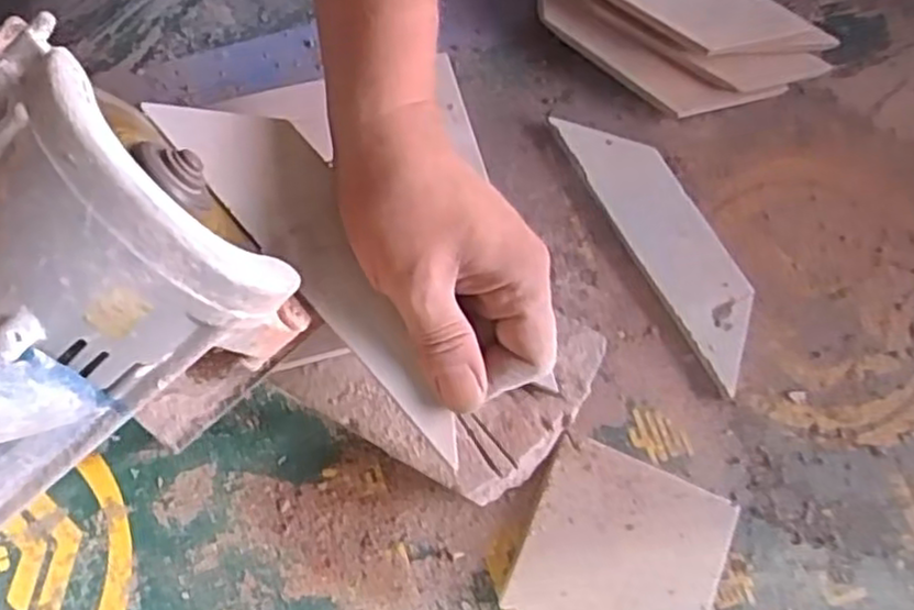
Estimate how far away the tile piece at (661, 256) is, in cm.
44.8
